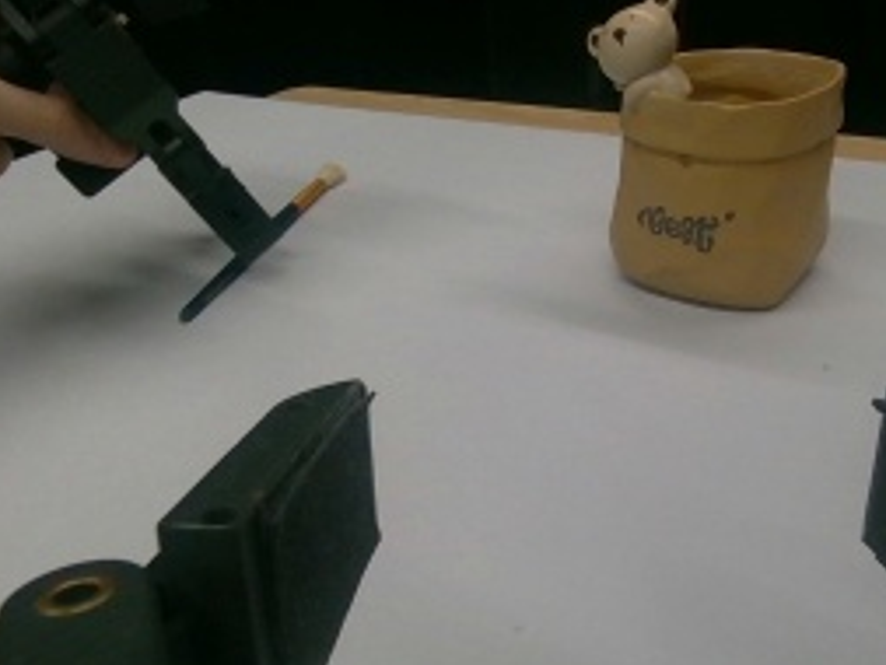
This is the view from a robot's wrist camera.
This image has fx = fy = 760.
distance camera to the tan sack-shaped pot:
26.5 cm
the tan sack-shaped pot width estimate:
7.2 cm
